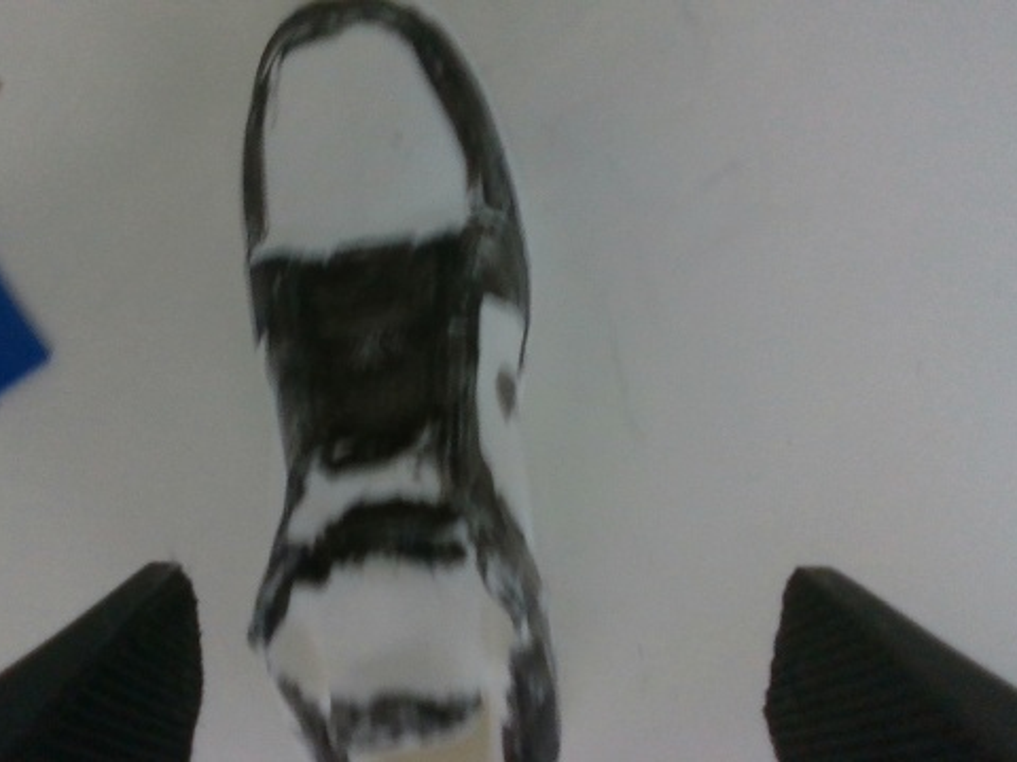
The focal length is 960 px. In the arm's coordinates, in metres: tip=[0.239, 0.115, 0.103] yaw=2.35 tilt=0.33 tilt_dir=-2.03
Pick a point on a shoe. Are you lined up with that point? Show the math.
Shoe: pixel (390, 403)
Where the gripper would land: (487, 598)
Error right in the image ≈ -0.016 m
Error up in the image ≈ 0.028 m
Image right, in the arm's axes = (cos(yaw), sin(yaw)) = (cos(2.35), sin(2.35)) = (-0.703, 0.711)
Image up, in the arm's axes = (-sin(yaw), cos(yaw)) = (-0.711, -0.703)
Move = error right * image right + error up * image up = -0.016 * (-0.703, 0.711) + 0.028 * (-0.711, -0.703) = (-0.009, -0.031) m
New position = tip + move = (0.239, 0.115) + (-0.009, -0.031) = (0.230, 0.084) m
Length of the move = sqrt((-0.009)^2 + (-0.031)^2) = 0.032 m
Lined up (within 0.02 m)? 0.032 >= 0.02, so no
